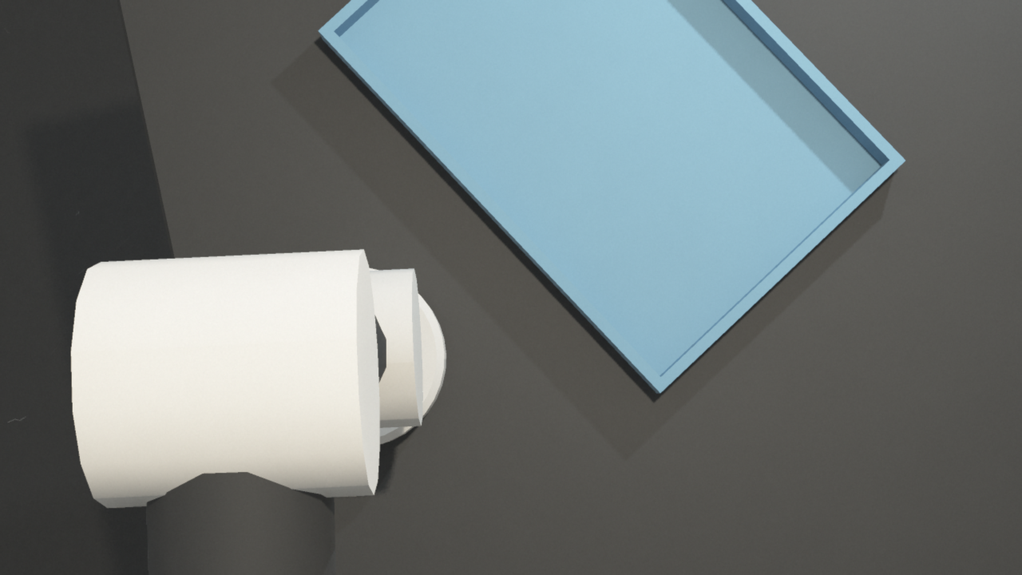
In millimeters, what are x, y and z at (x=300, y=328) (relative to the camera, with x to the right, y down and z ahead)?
(-61, 12, 467)

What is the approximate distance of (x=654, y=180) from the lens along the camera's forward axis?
0.921 meters

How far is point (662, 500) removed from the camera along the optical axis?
91.1cm

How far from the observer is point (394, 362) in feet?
2.443

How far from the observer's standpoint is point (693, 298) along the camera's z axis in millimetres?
916

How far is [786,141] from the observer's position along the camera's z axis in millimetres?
922

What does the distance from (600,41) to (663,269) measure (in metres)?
0.135

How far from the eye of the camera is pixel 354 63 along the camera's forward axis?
2.971 ft

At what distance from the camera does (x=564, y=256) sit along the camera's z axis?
91.7cm

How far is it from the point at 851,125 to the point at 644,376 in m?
0.184

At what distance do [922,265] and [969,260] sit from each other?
27 mm

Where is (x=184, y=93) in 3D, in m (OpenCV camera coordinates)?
(-0.187, -0.111, 0.927)

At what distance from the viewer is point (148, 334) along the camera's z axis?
46.7 centimetres

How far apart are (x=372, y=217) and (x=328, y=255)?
429 mm

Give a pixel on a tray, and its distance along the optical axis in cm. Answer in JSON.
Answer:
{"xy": [627, 148], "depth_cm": 92.2}
